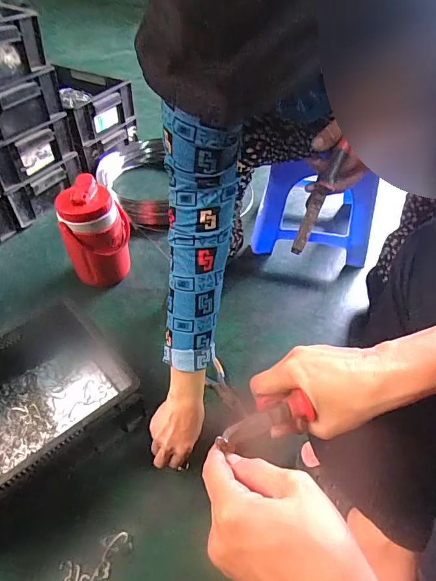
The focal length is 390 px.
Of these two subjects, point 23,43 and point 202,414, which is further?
point 23,43

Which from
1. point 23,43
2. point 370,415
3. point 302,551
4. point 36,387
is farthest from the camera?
point 23,43

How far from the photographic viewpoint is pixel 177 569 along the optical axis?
0.52m

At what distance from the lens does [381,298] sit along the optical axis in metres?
0.76

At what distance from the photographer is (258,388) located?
0.34m

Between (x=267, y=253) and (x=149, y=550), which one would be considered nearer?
(x=149, y=550)

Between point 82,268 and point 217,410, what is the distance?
1.400 feet

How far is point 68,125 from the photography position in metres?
1.03

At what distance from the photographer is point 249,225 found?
1.07m

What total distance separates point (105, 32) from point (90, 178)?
1.78 m

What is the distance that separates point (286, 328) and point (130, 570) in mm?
482

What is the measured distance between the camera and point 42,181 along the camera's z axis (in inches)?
40.58

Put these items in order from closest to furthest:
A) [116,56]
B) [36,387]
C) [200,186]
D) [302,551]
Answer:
[302,551] → [200,186] → [36,387] → [116,56]

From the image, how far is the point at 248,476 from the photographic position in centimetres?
24.7

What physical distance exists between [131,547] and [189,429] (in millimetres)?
172

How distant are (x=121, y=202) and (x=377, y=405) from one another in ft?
2.89

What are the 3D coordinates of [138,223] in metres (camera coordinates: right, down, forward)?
(-0.211, -0.178, 1.030)

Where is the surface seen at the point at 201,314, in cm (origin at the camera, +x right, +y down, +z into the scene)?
(-2.3, 3.4, 53.7)

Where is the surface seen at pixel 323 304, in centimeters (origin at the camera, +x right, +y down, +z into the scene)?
(22.6, 3.0, 83.4)

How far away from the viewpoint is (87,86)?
1.29 m

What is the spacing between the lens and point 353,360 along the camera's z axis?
0.31 metres

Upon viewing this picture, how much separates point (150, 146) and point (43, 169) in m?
0.37

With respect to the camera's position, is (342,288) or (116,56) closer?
(342,288)
